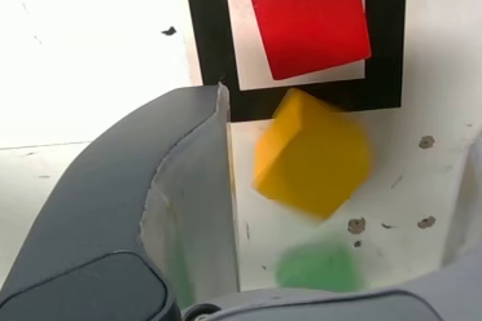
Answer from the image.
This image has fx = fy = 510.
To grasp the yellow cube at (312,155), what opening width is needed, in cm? 5.2 cm
